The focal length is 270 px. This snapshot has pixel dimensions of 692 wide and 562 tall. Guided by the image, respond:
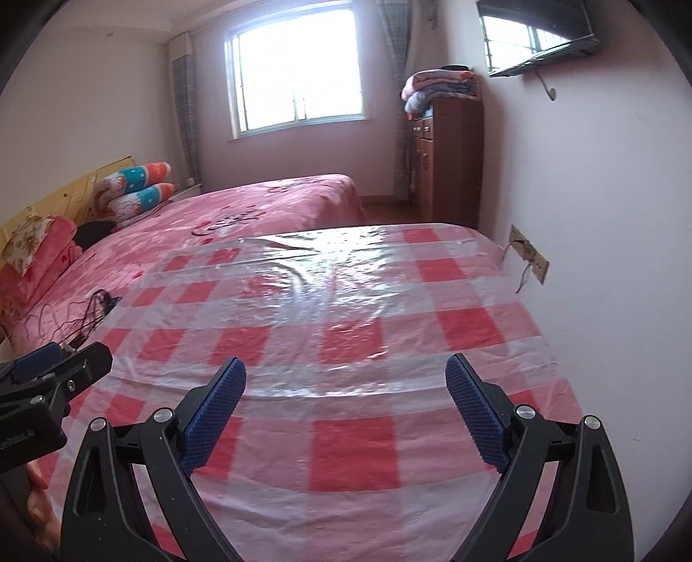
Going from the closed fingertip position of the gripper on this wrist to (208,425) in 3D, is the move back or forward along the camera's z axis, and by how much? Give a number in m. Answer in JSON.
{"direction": "back", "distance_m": 0.058}

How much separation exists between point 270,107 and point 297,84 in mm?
387

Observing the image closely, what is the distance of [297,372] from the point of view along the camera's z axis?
0.713 ft

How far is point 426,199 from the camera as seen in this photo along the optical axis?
5.482 feet

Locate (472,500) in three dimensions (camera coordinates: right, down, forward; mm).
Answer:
(75, 130, 109)

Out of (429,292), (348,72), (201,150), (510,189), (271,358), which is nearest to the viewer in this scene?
(271,358)

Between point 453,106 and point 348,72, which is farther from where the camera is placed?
point 348,72

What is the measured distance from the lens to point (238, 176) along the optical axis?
258.2 centimetres

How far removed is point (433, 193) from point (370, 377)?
1472 mm

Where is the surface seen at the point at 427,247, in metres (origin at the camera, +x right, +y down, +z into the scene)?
(0.119, -0.058, 0.386)

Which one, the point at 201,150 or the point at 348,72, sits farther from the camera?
the point at 201,150

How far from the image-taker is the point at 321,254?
40.2cm

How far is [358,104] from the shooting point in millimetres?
2151

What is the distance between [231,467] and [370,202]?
2.62 metres

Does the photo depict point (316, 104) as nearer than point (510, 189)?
No

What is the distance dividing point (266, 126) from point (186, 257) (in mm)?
2599

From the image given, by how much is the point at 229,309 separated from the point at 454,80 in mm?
1596

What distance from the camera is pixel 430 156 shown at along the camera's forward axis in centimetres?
141.7

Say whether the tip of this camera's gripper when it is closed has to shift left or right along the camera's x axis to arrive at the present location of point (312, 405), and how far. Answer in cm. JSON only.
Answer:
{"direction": "left", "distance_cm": 2.8}

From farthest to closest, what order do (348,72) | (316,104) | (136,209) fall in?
(316,104) → (348,72) → (136,209)

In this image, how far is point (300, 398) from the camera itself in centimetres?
19.4

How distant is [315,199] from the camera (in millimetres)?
1089

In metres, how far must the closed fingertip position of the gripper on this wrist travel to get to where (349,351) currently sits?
0.11

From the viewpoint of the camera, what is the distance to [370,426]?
0.554ft

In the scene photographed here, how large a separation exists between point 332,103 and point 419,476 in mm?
2820

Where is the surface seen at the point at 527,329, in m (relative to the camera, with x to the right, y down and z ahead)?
(0.180, 0.043, 0.223)

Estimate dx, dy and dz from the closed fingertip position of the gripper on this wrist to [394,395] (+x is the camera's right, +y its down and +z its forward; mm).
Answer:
(34, 46, 60)
